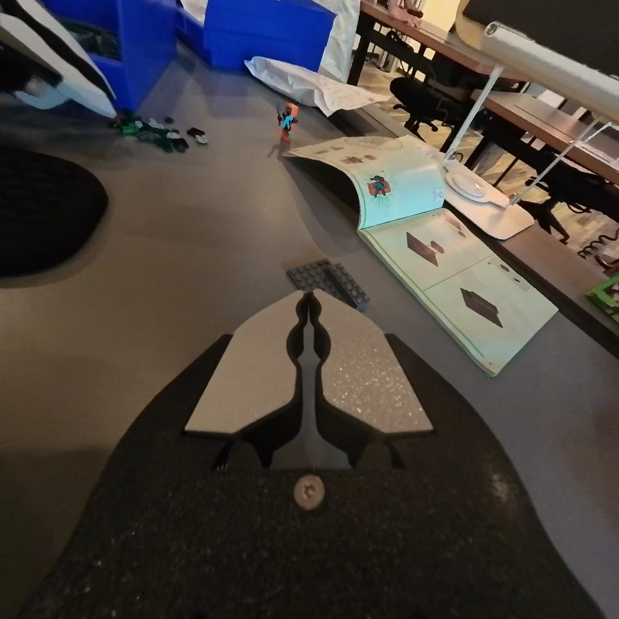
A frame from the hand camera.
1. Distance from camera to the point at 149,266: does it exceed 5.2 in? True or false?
true
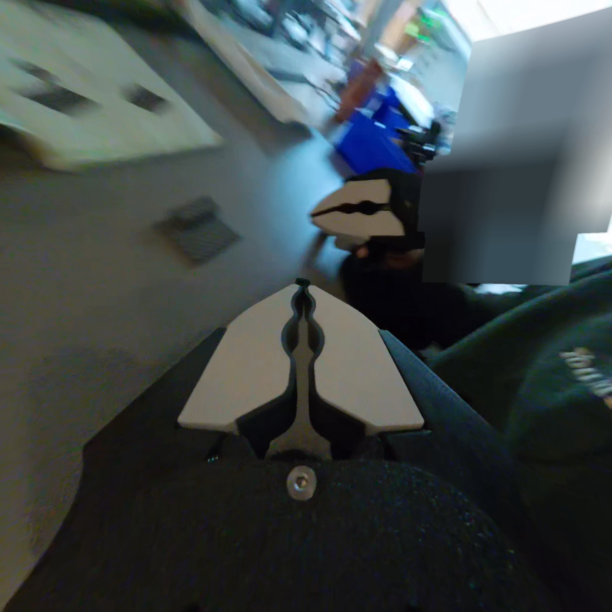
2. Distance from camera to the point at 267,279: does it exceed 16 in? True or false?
false
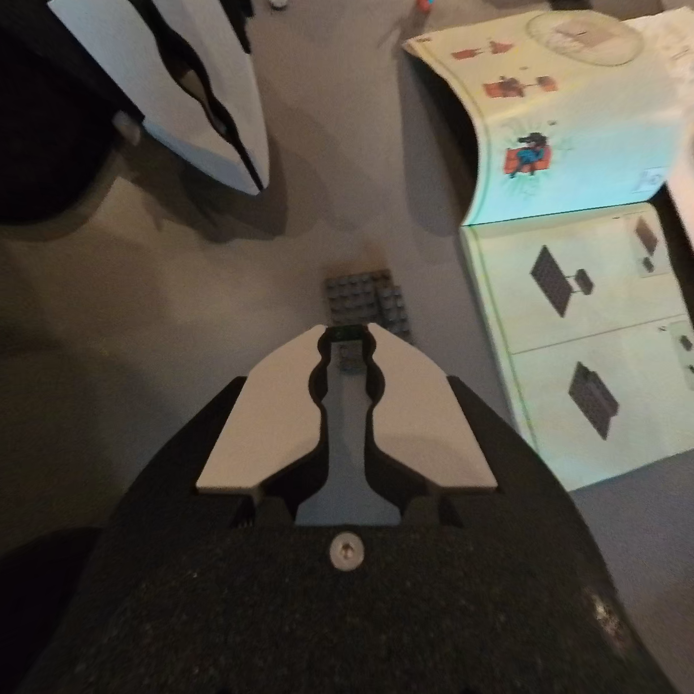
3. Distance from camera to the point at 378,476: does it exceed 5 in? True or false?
false
